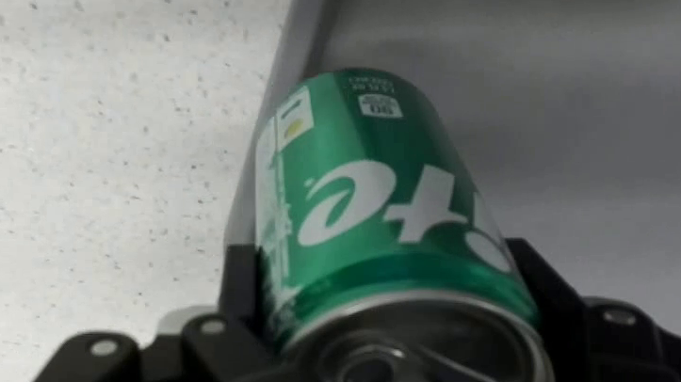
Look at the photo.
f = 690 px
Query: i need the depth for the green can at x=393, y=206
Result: 0.146 m.
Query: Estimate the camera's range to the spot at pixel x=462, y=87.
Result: 0.281 m.
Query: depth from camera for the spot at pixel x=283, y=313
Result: 0.134 m.
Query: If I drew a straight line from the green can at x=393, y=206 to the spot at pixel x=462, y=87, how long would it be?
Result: 0.147 m.
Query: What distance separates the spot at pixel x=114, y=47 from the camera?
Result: 0.255 m.
